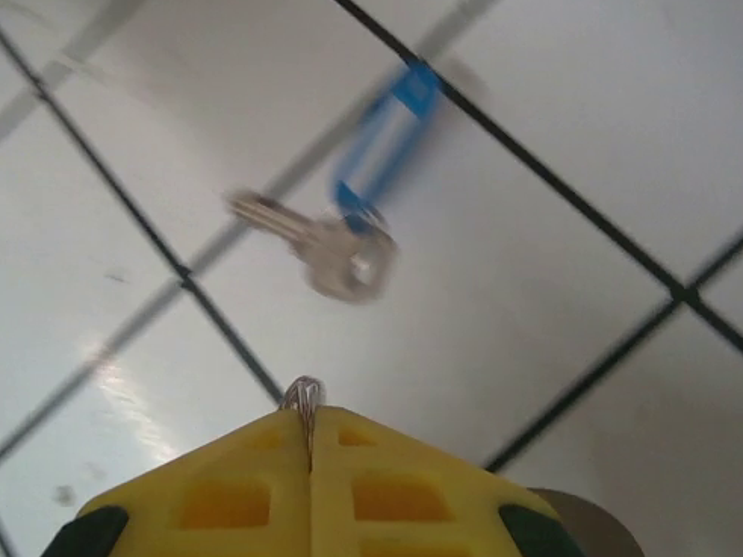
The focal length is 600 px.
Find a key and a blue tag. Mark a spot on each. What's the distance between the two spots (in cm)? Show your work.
Key: pixel (348, 262), depth ≈ 17.8 cm
Blue tag: pixel (395, 121), depth ≈ 17.0 cm
Gap across the image ≈ 4.2 cm
Depth gap = 17.8 − 17.0 = 0.8 cm
Distance = √(gap across the image² + depth gap²) = √(4.2² + 0.8²) = 4.3 cm
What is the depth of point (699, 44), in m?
0.165
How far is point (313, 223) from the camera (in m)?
0.185
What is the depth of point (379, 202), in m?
0.181
